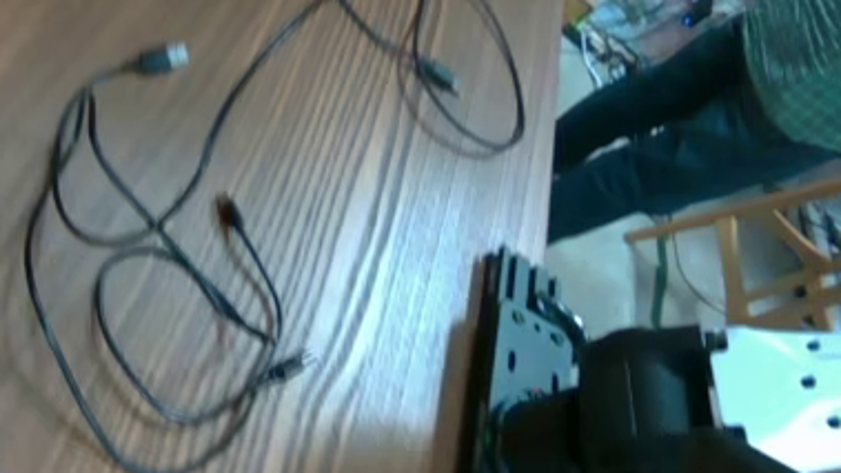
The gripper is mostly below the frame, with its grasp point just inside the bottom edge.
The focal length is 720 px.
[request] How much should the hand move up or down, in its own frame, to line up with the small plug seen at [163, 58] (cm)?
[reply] 4.7 down
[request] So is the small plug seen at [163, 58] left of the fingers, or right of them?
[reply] left
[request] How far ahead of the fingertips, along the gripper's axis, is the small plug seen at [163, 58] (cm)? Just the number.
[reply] 37.6
